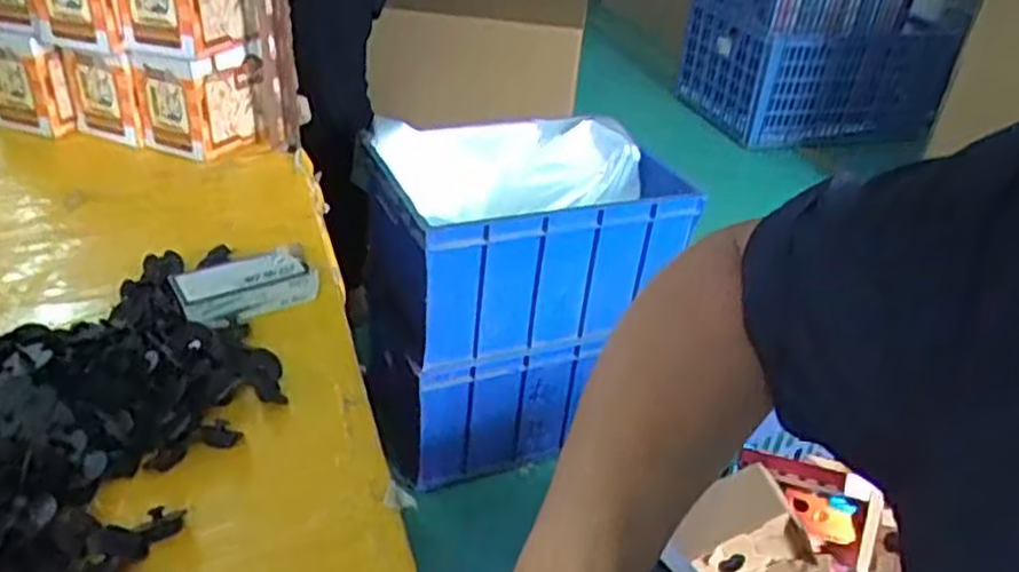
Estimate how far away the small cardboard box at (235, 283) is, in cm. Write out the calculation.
Edge pixels: (181, 306), (317, 271)
Actual span ≈ 12.1 cm
Apparent span = √((317 - 181)² + (306 - 271)²) = 140 px
Focal length ≈ 810 px
Depth = focal length × actual span / apparent span = 810 × 12.1 / 140 = 70.0 cm
